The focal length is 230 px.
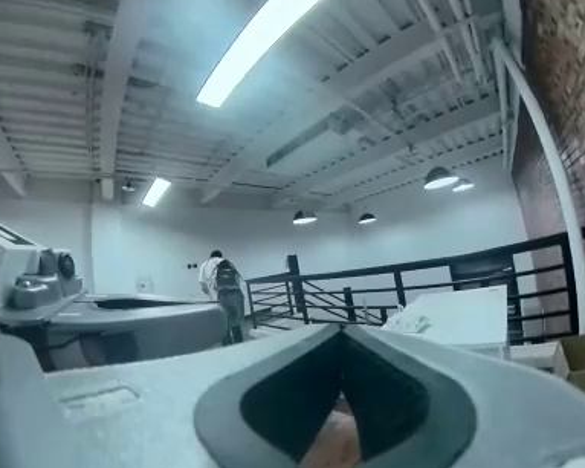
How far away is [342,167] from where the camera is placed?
446.5 cm

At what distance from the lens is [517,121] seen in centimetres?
191.5

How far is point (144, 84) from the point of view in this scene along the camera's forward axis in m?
1.958

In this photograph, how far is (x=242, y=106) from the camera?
101.94 inches

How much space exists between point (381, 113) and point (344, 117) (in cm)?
52.5

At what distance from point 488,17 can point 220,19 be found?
6.958ft

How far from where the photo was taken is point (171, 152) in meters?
3.396

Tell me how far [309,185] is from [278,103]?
2.729 m

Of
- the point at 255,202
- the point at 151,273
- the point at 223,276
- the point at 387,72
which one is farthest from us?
the point at 255,202

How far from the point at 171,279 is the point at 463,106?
6.081 m

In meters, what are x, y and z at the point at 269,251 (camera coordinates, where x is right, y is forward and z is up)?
(-0.594, 6.057, -0.455)

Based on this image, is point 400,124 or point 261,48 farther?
point 400,124

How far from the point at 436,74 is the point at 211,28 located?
2.385 metres

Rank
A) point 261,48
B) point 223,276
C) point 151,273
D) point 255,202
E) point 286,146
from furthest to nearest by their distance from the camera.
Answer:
point 255,202
point 151,273
point 286,146
point 223,276
point 261,48

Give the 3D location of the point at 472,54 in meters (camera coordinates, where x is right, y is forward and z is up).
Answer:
(1.470, 1.228, 1.536)

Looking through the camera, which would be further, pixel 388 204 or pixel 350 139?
pixel 388 204

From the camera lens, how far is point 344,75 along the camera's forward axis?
78.87 inches

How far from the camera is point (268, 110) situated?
273.5cm

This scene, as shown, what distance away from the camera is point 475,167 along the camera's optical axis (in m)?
4.771

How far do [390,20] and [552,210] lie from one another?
2.663 meters

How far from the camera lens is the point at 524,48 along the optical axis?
2.629 ft

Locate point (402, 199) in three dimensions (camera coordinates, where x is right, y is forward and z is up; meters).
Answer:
(3.309, 6.393, 1.017)

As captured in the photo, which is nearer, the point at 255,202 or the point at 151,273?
the point at 151,273
